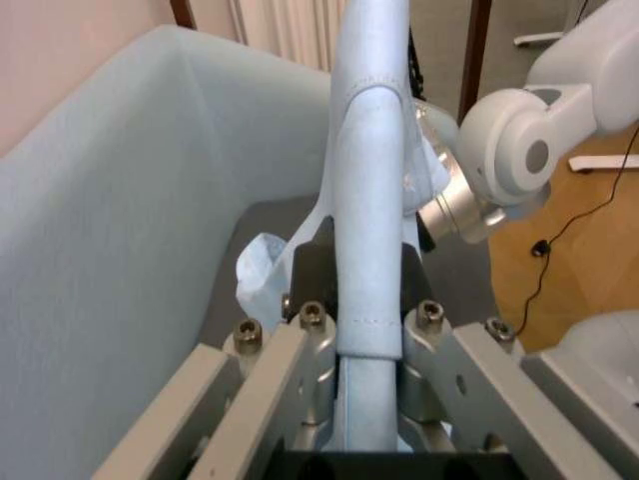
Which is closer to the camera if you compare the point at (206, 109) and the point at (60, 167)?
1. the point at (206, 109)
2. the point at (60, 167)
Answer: 2. the point at (60, 167)
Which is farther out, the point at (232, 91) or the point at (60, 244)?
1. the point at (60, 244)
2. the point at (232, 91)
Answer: 2. the point at (232, 91)
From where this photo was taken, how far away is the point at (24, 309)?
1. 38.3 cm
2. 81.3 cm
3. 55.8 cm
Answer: 1. 38.3 cm
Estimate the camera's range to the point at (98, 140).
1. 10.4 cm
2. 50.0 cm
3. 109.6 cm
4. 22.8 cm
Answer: 2. 50.0 cm
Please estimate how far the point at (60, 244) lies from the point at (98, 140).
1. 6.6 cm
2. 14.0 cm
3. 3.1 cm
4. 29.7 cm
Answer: 2. 14.0 cm
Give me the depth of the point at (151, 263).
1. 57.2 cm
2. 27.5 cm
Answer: 1. 57.2 cm
